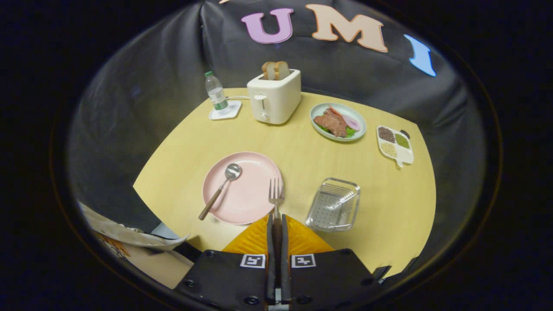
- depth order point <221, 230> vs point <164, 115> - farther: Point <164, 115>.
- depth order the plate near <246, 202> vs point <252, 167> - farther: Point <252, 167>.
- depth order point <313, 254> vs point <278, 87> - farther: Point <278, 87>.
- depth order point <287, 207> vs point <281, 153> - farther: Point <281, 153>.
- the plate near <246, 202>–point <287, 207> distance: 4.0 inches.
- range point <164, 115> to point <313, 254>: 43.9 inches.
